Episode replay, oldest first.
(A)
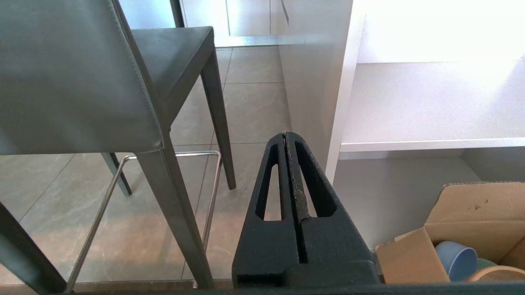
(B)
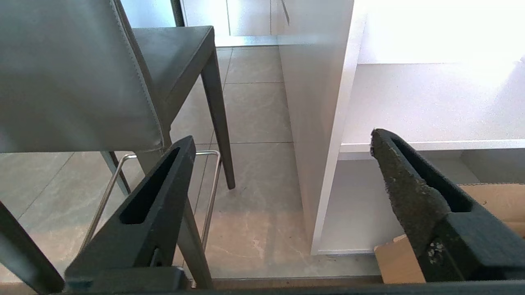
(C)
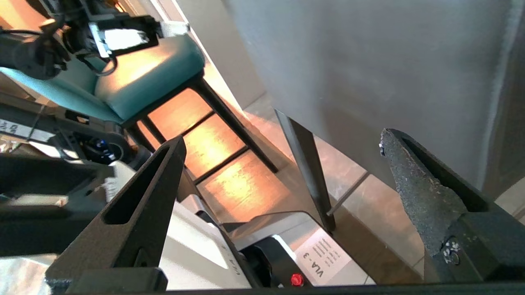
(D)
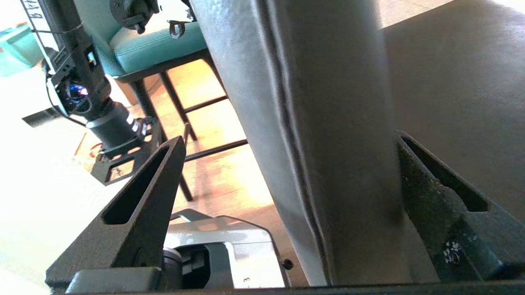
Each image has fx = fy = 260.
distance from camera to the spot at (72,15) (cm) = 42
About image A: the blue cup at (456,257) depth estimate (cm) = 51
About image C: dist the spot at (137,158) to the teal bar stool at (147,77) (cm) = 24
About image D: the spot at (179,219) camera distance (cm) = 70
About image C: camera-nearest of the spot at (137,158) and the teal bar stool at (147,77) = spot at (137,158)
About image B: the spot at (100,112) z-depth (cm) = 29
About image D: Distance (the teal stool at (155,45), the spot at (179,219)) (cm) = 46
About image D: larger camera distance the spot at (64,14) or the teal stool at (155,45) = teal stool at (155,45)
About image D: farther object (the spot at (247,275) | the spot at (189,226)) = spot at (189,226)
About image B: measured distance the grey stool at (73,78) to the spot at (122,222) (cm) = 25
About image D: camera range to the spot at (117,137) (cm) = 55
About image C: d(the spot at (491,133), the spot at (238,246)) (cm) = 63
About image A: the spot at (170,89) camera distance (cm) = 35
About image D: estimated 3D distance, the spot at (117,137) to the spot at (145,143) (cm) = 6
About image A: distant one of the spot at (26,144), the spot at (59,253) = spot at (59,253)
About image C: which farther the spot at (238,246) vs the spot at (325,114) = spot at (238,246)
